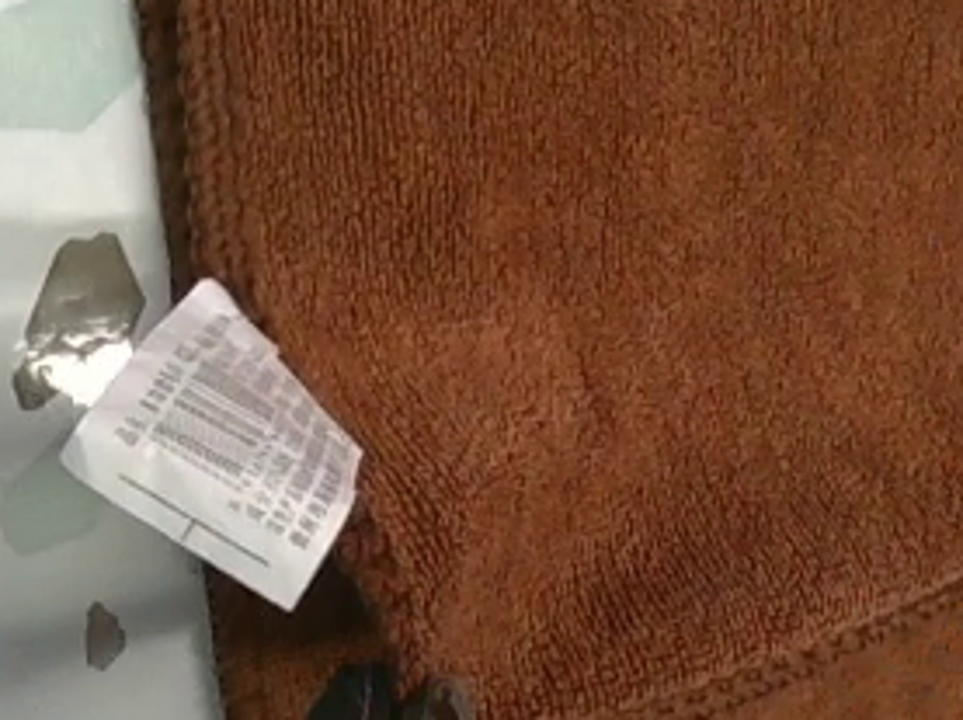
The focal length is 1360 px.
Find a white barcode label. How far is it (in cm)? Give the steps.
Location: (206, 443)
Opposite edges: (130, 367), (339, 528)
Apparent size = √((339 − 130)² + (528 − 367)²) = 264 px
Physical size ≈ 2.7 cm
Distance from the camera = focal length × physical size ÷ apparent size = 1360 × 2.7 ÷ 264 = 13.9 cm
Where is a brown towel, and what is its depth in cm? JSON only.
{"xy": [860, 133], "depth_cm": 19.8}
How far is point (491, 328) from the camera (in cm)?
17.0
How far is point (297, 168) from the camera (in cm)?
15.2
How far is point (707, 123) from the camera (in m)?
0.182
